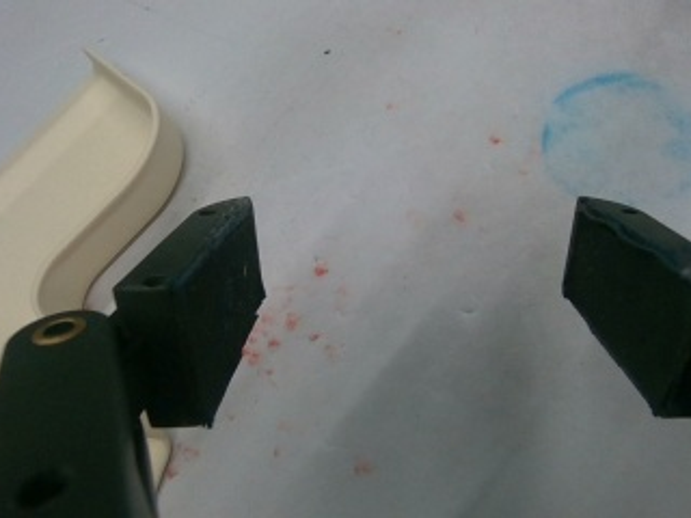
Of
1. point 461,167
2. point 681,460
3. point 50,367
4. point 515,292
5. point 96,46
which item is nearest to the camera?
point 50,367

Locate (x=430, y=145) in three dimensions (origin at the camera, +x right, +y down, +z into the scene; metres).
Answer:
(0.028, -0.038, 0.153)

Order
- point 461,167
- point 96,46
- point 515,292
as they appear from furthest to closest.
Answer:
1. point 96,46
2. point 461,167
3. point 515,292

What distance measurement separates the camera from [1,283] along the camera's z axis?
0.643 feet

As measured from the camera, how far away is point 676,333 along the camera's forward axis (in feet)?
0.221

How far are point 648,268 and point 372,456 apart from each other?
0.080m

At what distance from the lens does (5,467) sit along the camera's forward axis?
0.184ft

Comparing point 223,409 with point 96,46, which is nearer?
point 223,409

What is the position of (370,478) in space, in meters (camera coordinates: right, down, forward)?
(0.006, 0.055, 0.117)

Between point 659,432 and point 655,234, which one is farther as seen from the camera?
point 659,432

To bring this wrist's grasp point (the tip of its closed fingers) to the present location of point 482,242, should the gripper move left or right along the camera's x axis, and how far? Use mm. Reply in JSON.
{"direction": "right", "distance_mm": 25}

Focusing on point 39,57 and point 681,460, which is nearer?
point 681,460

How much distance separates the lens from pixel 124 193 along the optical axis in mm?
165

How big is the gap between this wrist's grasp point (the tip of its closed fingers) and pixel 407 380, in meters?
0.041

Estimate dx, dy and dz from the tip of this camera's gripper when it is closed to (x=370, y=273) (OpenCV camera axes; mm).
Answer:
(-7, 9, 35)

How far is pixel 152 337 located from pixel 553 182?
0.112 meters

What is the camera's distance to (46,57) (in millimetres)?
265

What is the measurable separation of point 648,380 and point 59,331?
9.7 cm

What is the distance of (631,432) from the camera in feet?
0.330

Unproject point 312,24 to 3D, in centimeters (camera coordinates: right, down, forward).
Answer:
(-1.4, -10.0, 20.1)

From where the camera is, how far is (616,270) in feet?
0.264

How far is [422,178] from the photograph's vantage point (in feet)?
0.489

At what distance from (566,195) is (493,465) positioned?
0.250ft

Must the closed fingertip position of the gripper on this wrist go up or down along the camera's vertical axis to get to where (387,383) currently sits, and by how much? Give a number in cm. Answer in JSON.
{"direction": "down", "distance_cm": 3.8}

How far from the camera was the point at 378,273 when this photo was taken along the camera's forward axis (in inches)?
5.53

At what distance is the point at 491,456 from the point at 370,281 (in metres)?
0.058
